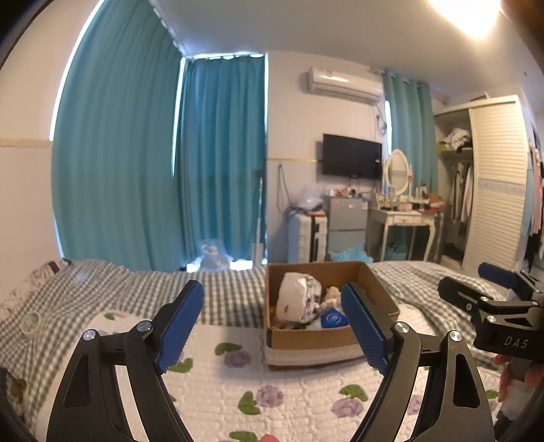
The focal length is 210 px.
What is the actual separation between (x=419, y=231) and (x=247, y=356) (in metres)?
2.518

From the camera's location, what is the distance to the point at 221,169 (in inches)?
79.92

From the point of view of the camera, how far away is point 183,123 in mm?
1820

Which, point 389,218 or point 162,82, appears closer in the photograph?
point 162,82

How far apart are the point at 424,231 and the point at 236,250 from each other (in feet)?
7.086

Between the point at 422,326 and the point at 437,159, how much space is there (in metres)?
2.791

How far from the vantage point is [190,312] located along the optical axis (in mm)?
92

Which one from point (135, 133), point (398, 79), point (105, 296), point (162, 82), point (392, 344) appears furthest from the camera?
point (398, 79)

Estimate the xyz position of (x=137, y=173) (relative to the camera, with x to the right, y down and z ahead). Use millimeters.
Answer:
(-893, -375, 1191)

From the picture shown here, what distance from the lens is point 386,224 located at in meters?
1.769

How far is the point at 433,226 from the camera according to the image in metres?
1.781

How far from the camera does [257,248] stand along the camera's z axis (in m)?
2.064

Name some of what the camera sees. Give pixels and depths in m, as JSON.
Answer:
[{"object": "bed", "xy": [218, 384], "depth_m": 0.258}]

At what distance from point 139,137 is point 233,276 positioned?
1.249m

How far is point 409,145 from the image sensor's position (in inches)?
75.37

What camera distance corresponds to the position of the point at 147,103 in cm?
116.0

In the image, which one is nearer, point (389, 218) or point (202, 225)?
point (389, 218)

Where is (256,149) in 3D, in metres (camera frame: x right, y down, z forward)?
(-0.131, -0.804, 2.027)
